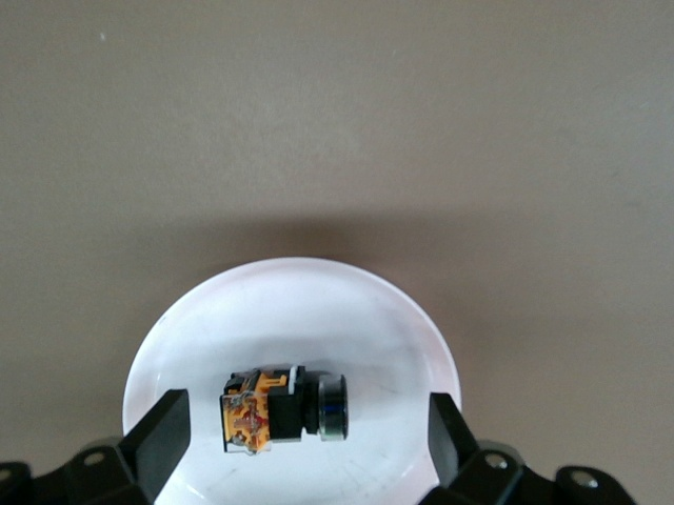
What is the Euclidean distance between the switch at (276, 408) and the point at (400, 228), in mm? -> 119
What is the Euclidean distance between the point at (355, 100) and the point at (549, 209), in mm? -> 129
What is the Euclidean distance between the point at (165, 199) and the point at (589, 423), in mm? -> 295
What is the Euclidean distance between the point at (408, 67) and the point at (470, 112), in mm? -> 42
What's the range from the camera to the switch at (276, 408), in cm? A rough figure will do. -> 21
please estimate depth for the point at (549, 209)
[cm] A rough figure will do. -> 24
